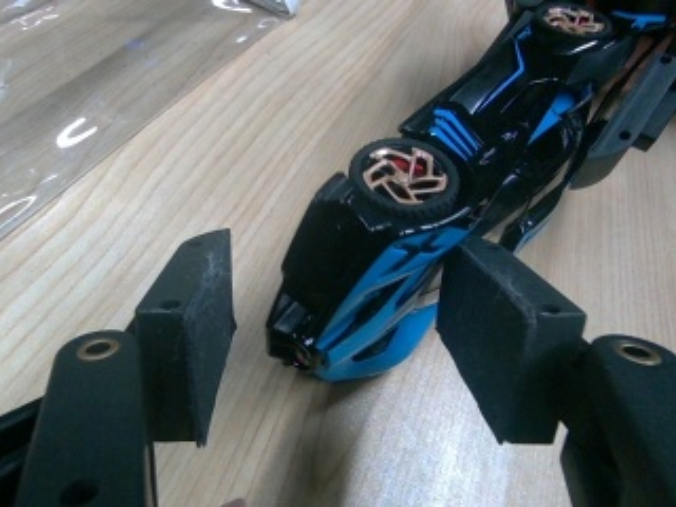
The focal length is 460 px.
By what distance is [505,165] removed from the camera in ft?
0.382

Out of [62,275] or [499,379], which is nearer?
[499,379]

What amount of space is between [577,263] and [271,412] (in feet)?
0.437

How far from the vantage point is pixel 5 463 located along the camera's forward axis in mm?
56

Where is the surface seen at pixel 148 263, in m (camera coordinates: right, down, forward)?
(-0.062, 0.003, 0.146)

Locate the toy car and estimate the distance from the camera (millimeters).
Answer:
[419,243], 92 millimeters

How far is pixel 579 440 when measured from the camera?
7.1 centimetres

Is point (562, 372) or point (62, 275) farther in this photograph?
point (62, 275)

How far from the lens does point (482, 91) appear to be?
0.379 ft

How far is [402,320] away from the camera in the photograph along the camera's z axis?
0.112 metres

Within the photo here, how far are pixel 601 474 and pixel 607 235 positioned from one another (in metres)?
0.159

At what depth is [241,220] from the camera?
0.541 feet

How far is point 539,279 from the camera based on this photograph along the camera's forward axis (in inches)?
3.32

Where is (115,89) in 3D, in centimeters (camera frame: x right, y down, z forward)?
(-9.9, -7.3, 19.5)

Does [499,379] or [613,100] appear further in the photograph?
[613,100]

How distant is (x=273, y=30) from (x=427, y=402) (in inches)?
8.38

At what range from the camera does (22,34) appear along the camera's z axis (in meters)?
0.207

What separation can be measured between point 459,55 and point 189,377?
0.260 m
